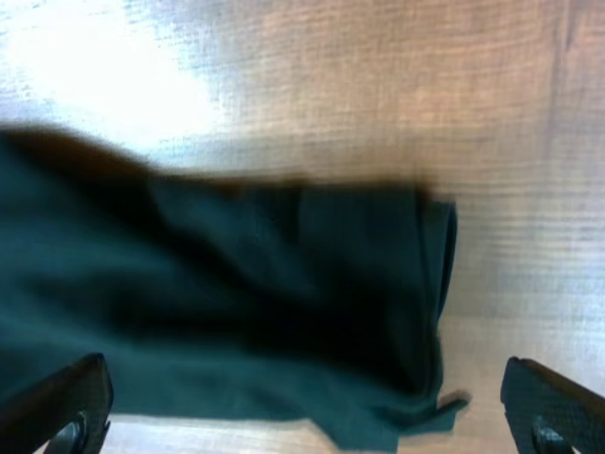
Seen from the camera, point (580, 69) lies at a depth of 12.1 centimeters.
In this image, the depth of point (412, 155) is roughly 14.4 centimeters.
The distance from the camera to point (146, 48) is 15.1 centimeters.
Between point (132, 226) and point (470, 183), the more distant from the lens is point (132, 226).
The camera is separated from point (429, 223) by 14.8 centimeters.
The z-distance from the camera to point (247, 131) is 15.5 centimeters.
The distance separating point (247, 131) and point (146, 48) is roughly 4.7 centimeters.
